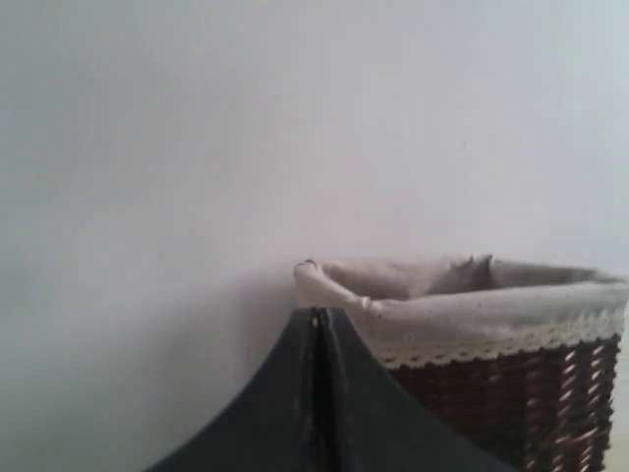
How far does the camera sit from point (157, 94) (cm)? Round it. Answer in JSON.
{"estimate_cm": 59}
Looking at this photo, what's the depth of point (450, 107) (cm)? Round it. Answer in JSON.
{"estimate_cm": 70}
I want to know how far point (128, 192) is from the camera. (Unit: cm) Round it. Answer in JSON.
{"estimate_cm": 61}
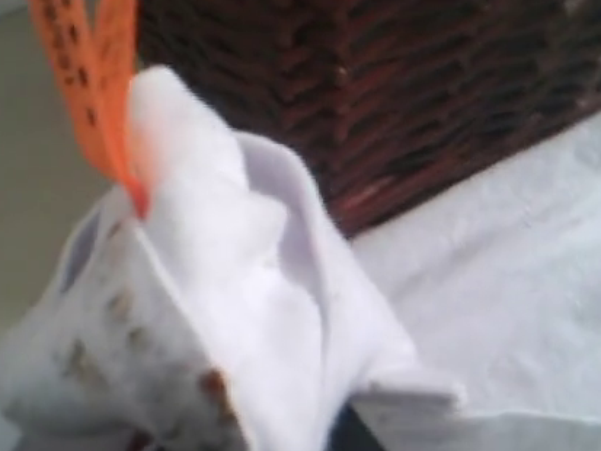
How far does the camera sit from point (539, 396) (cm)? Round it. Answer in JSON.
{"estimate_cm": 30}
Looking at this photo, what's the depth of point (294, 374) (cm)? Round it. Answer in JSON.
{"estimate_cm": 9}
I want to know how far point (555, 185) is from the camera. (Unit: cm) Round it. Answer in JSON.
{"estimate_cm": 35}
